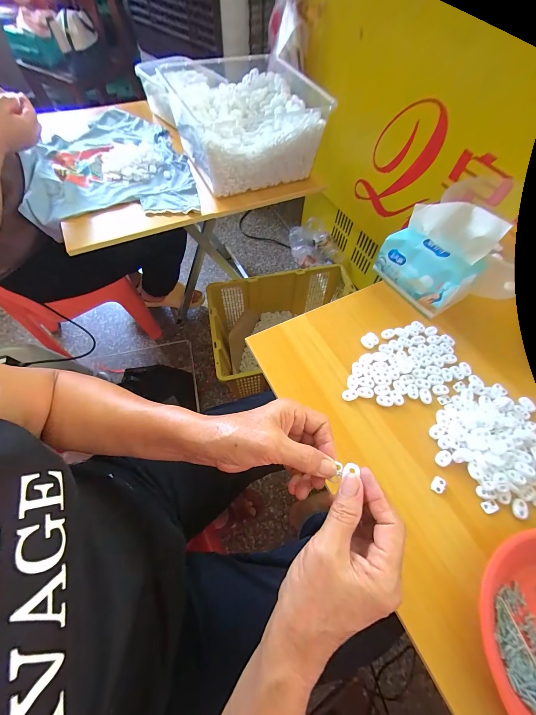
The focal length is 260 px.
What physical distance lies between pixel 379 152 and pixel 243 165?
412 mm

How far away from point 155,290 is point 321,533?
3.255 ft

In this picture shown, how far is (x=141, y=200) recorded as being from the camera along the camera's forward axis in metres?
0.573

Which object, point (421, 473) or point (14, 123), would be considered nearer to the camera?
point (421, 473)

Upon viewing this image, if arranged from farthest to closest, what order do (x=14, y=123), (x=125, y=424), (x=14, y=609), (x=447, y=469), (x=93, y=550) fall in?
(x=14, y=123) → (x=447, y=469) → (x=125, y=424) → (x=93, y=550) → (x=14, y=609)

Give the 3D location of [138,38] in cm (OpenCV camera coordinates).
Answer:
(-59.8, -147.1, 121.7)

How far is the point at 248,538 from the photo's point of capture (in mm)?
736

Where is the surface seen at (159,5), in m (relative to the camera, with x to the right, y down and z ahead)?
(-0.385, -1.249, 0.937)

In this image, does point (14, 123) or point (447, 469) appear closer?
point (447, 469)

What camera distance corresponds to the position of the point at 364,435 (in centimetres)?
37.1

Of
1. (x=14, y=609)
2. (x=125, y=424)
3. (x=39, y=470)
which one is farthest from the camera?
(x=125, y=424)

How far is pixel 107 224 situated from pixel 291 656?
0.709 meters

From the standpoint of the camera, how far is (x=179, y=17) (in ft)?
2.986

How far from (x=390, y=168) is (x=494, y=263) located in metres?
0.404

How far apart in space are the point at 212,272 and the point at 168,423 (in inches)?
40.79

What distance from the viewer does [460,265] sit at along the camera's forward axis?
0.394 metres

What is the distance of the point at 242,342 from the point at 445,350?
0.647m

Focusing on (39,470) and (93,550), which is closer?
(39,470)

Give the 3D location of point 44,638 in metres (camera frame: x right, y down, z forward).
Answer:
(-0.124, 0.156, 0.146)

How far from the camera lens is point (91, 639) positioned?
0.179 metres

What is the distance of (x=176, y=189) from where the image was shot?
0.592 m

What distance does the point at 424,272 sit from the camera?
0.416m

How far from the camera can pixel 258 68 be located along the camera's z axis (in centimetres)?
64.8
